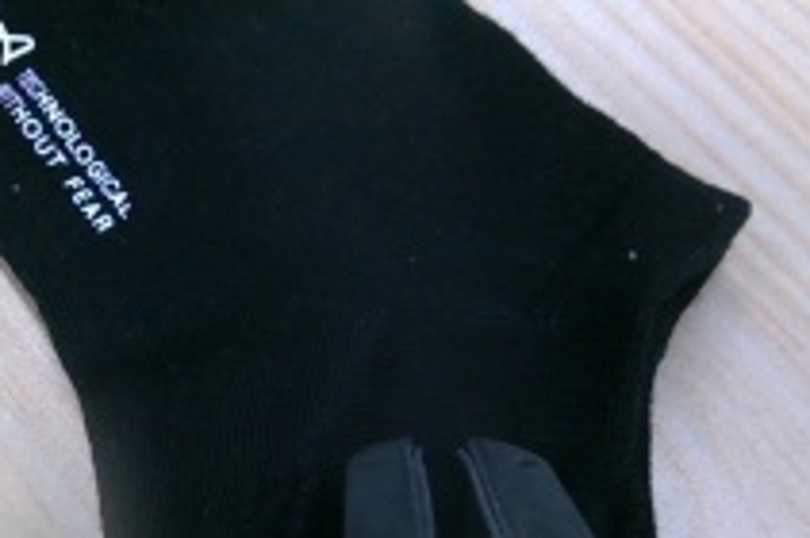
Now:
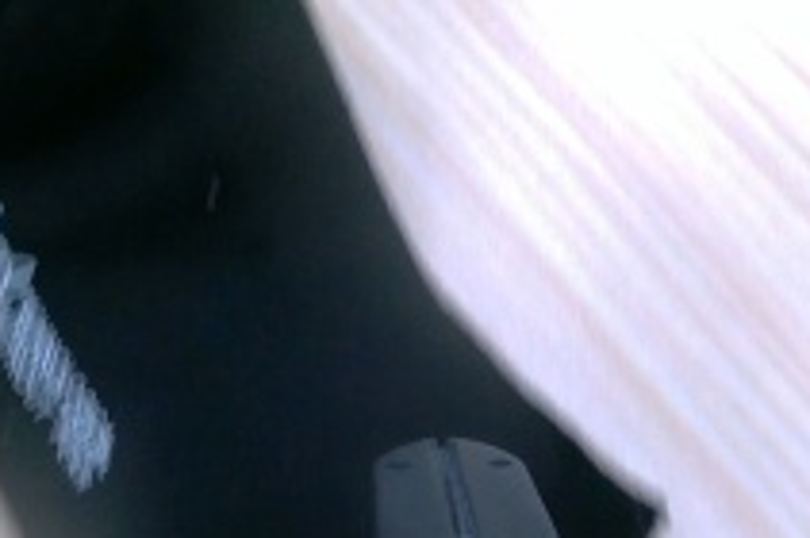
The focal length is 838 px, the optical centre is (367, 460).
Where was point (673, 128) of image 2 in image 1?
out of view
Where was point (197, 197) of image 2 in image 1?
out of view
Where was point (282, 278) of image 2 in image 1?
out of view
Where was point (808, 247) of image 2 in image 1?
out of view
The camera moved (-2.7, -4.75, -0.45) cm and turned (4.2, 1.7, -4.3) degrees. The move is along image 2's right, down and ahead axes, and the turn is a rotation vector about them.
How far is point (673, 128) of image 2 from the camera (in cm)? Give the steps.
In image 1: out of view, so can't triangulate
Estimated depth: about 17.5 cm
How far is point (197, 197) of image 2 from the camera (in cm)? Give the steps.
In image 1: out of view, so can't triangulate
Estimated depth: about 14.1 cm
